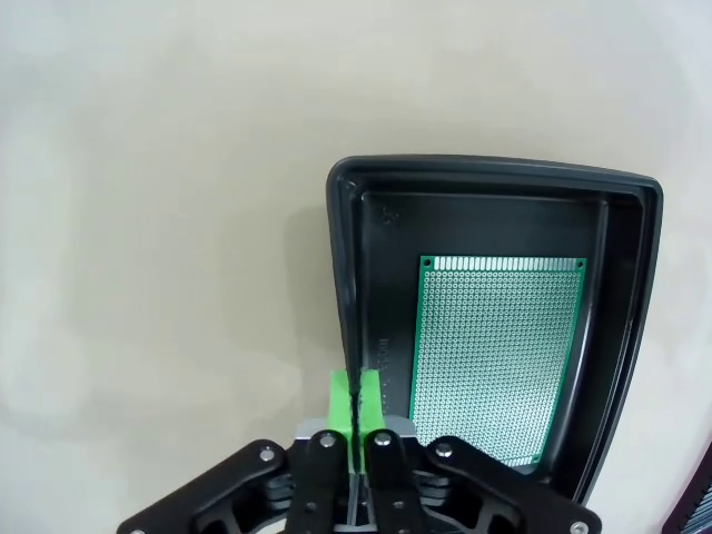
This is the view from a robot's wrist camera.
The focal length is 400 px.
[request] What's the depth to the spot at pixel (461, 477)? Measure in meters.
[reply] 0.090 meters.
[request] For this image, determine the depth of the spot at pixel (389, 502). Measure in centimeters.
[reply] I'd say 8.0 centimeters.
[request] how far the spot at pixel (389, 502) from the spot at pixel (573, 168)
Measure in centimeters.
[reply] Roughly 12.4 centimeters.
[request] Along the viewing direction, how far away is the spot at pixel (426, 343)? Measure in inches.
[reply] That's 6.8 inches.
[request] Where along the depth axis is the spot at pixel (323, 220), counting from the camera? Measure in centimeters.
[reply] About 15.9 centimeters from the camera.
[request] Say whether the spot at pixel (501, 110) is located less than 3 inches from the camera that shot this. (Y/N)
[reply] N.
